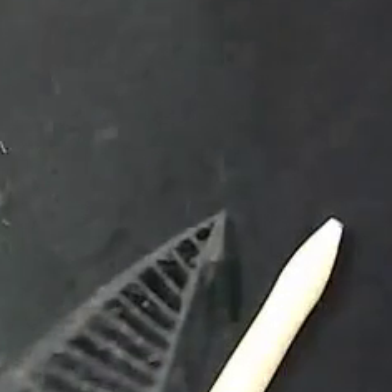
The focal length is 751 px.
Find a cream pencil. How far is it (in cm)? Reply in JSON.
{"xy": [256, 366], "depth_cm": 18.5}
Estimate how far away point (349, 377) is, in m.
0.190
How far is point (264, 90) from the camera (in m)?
0.216
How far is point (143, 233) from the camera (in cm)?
20.9
